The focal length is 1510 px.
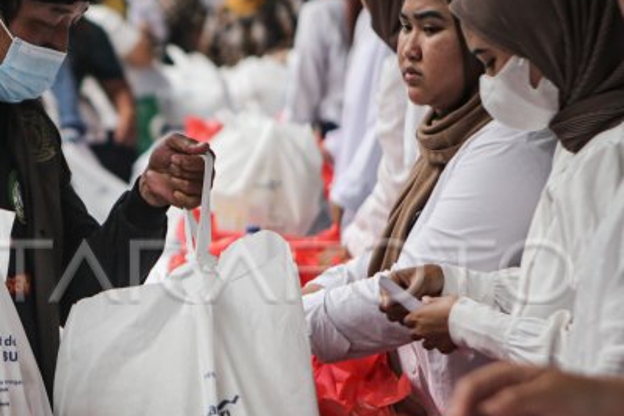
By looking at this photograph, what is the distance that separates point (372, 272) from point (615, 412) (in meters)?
1.66

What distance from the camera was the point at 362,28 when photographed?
5.57m

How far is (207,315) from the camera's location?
241 cm

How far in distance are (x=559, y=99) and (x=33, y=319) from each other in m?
0.99

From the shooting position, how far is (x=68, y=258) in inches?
111

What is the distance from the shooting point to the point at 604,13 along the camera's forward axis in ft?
8.14

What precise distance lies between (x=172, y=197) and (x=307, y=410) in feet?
1.64

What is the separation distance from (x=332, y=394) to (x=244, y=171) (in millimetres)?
2140

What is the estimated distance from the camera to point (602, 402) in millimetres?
1458

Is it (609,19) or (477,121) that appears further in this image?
(477,121)

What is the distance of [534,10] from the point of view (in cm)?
255

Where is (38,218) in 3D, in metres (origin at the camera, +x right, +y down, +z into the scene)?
(-0.49, 0.02, 2.70)

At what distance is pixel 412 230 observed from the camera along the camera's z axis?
119 inches

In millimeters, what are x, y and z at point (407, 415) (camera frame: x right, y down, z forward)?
(186, 404, 2951)

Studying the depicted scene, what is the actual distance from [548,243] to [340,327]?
2.04 feet

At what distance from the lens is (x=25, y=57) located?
255 cm

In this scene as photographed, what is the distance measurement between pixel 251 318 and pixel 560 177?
1.78ft

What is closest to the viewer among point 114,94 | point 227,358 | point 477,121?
point 227,358

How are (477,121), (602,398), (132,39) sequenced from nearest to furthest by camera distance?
(602,398), (477,121), (132,39)

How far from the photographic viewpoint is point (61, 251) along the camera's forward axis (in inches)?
110

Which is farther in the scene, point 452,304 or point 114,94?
point 114,94

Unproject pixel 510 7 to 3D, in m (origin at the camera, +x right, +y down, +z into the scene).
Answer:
(0.33, -0.33, 2.57)

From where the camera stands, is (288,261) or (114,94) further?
(114,94)
